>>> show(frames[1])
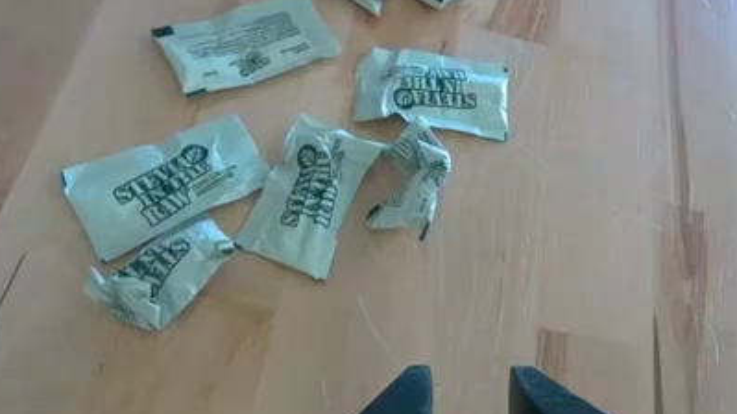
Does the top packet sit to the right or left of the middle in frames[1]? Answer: left
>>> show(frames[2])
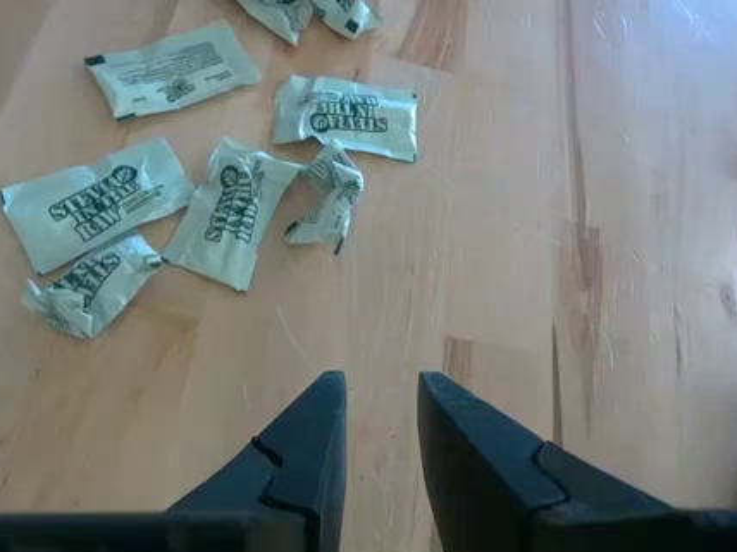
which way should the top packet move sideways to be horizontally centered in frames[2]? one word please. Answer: right
